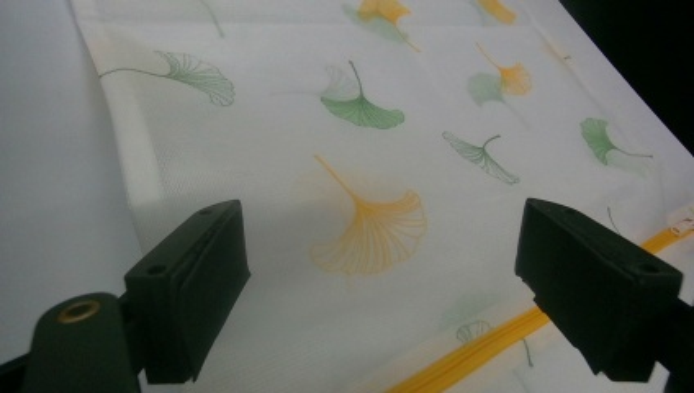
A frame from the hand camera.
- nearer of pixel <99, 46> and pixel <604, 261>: Pixel <604, 261>.
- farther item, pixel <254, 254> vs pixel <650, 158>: Pixel <650, 158>.
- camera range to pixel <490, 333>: 18 centimetres.
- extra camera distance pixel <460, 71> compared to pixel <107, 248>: 14 centimetres.
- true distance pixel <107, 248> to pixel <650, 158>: 42 centimetres.
